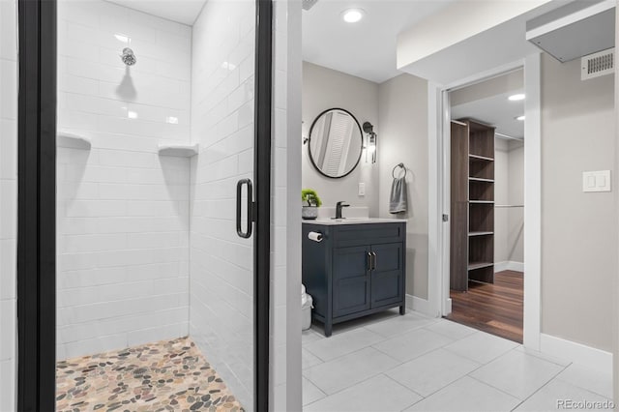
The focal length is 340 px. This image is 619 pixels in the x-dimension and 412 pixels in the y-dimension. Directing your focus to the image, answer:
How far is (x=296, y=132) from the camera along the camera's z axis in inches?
54.1

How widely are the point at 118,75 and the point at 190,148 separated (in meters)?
0.55

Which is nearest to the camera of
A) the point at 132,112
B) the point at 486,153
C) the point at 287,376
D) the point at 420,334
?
the point at 287,376

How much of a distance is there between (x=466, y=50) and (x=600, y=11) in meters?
0.77

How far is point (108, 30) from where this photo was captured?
1.32m

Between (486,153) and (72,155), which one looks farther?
(486,153)

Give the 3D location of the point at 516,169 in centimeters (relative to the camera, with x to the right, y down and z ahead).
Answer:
(320, -56, 520)

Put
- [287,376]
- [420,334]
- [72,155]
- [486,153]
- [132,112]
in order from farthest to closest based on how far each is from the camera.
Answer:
[486,153] > [420,334] > [132,112] > [287,376] > [72,155]

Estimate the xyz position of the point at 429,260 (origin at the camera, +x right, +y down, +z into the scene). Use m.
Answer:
(1.12, 0.51, 3.14)

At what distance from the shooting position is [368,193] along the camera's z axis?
3.68 metres

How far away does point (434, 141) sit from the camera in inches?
121

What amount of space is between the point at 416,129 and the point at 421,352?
2037 millimetres

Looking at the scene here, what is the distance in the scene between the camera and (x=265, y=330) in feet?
4.30

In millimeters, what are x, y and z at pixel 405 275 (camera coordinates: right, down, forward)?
(917, 659, 3209)

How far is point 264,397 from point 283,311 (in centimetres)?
34

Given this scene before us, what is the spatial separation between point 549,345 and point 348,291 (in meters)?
1.40

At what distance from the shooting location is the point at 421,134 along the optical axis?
325cm

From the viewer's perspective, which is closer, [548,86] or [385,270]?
[548,86]

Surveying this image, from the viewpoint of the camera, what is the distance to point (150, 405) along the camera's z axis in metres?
1.55

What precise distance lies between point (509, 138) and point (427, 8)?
3568mm

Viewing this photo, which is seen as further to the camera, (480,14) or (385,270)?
(385,270)

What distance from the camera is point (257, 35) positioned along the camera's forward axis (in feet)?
4.34

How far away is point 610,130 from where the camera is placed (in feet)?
6.56
